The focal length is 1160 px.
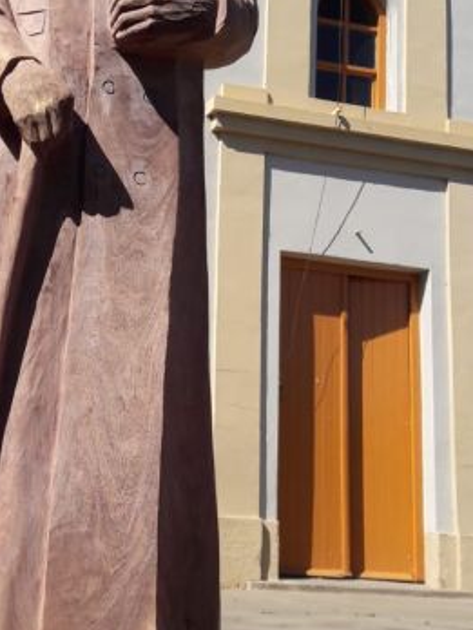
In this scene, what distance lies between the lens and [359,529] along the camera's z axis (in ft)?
39.4

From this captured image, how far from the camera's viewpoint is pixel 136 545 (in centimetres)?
243

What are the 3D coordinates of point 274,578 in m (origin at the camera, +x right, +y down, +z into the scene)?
(0.34, 2.46, 11.10)

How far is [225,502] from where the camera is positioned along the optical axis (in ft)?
36.1

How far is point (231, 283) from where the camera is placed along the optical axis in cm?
1152

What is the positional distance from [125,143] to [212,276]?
8.81 metres

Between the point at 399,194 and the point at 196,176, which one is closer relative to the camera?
the point at 196,176

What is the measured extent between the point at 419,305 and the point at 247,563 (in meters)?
3.41

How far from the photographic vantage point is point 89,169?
2.62 meters

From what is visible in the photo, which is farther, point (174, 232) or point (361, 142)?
point (361, 142)

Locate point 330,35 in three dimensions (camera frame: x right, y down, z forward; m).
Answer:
(1.07, -3.20, 13.25)

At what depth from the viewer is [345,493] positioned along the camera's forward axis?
11947 mm

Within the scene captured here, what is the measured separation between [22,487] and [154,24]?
43.0 inches

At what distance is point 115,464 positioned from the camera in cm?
245

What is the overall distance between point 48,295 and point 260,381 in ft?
29.2

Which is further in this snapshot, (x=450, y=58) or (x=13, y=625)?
(x=450, y=58)

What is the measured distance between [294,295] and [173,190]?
9.40 meters

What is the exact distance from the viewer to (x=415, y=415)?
12.4 metres

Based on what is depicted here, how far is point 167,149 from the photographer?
2.70m

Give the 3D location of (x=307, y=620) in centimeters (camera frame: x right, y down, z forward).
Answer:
(51, 227, 889)

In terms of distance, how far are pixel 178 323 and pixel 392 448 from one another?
9.98m
